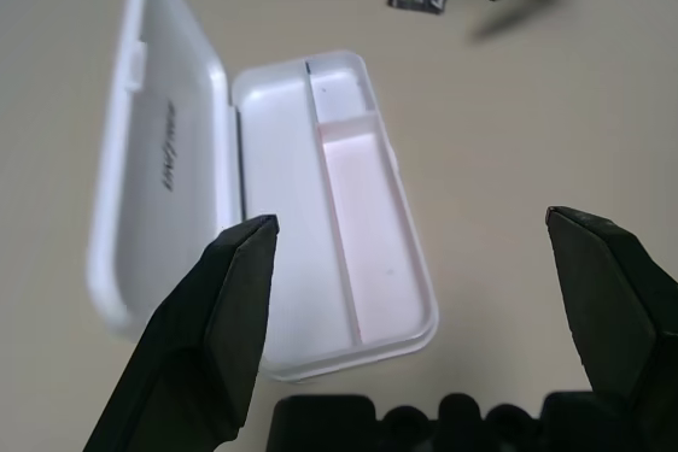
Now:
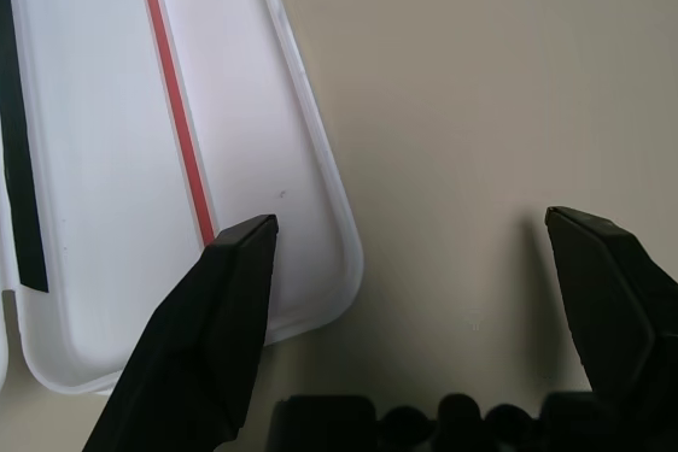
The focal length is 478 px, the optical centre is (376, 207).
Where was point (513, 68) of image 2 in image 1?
[532, 211]
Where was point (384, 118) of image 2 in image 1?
[453, 234]
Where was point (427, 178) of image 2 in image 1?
[478, 271]
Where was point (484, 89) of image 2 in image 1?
[514, 222]
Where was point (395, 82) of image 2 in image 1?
[461, 214]
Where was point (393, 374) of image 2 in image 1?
[453, 383]
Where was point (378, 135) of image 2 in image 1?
[449, 244]
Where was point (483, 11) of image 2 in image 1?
[515, 177]
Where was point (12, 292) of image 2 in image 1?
hidden
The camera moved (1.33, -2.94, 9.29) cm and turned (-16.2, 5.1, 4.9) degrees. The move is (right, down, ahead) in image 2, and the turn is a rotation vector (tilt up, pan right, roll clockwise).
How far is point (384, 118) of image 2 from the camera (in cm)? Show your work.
Match in image 1: (453, 234)
Lens distortion: small
Without the rotation = (453, 234) rotated by (16.2, -5.1, -4.9) degrees = (407, 92)
Disparity in y = 92 - 118 = -26 px
Pixels from centre = 92 - 207 = -115 px
Depth = (focal length * move down - pixels from centre * move ahead) / disparity = (478 * (-2.94) - (-115) * 9.29) / (-26) = (-1405.32 - (-1068.35)) / (-26) = -336.97 / (-26) = 13.0 cm
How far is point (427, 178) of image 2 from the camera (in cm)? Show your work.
Match in image 1: (478, 271)
Lens distortion: small
Without the rotation = (478, 271) rotated by (16.2, -5.1, -4.9) degrees = (434, 128)
Disparity in y = 128 - 178 = -50 px
Pixels from centre = 128 - 207 = -79 px
Depth = (focal length * move down - pixels from centre * move ahead) / disparity = (478 * (-2.94) - (-79) * 9.29) / (-50) = (-1405.32 - (-733.91)) / (-50) = -671.41 / (-50) = 13.4 cm
